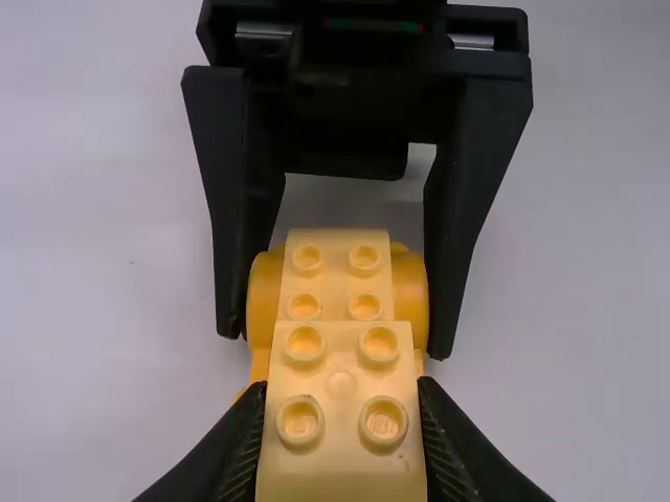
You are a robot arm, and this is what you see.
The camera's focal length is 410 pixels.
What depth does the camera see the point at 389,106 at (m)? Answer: 0.128
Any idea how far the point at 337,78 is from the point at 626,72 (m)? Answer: 0.230
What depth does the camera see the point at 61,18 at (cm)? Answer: 29.8
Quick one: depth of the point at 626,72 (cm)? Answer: 25.1
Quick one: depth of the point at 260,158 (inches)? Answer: 5.2
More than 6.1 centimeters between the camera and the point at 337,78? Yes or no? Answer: Yes
